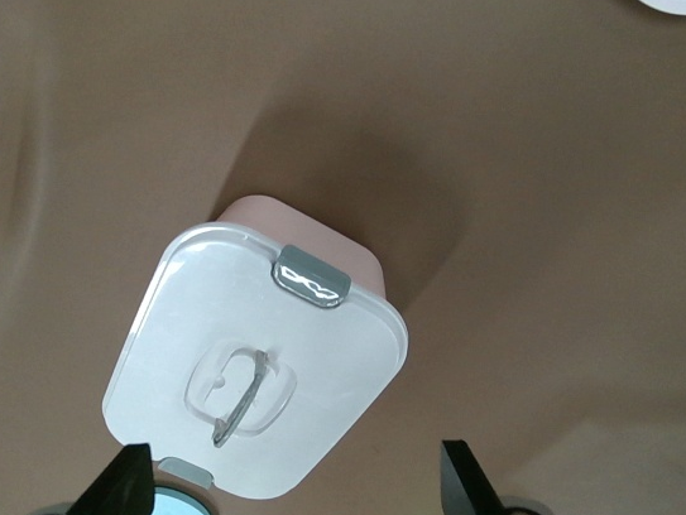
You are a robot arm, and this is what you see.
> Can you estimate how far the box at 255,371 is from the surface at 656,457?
60.4 cm
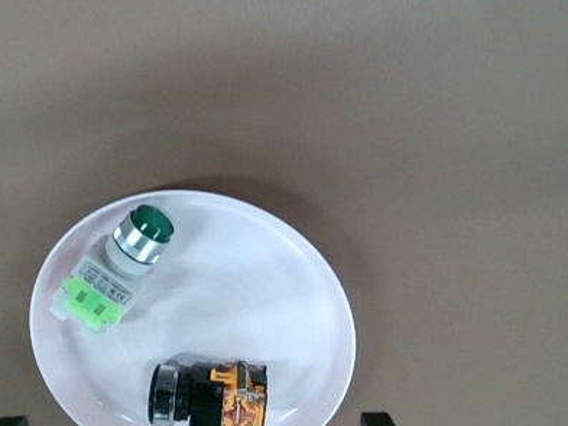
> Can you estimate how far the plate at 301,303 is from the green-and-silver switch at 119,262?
10.4 cm
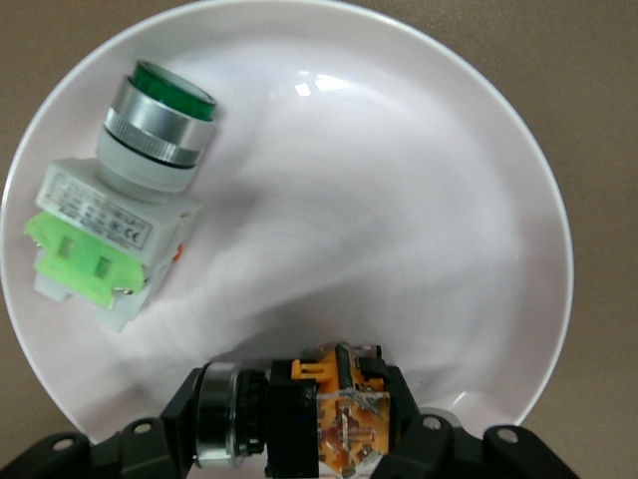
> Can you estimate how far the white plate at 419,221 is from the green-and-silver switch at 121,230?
9.2 cm
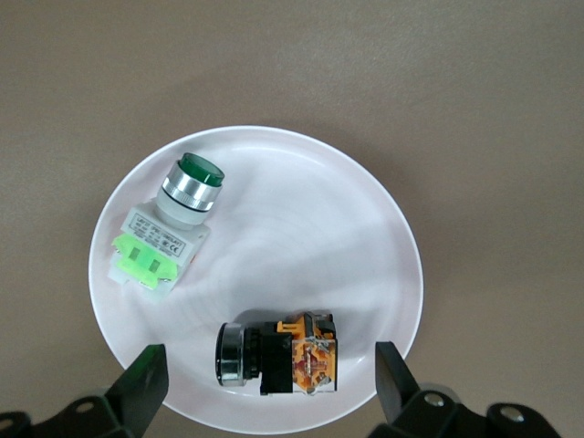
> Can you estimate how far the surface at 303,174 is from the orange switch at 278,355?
9.9 cm
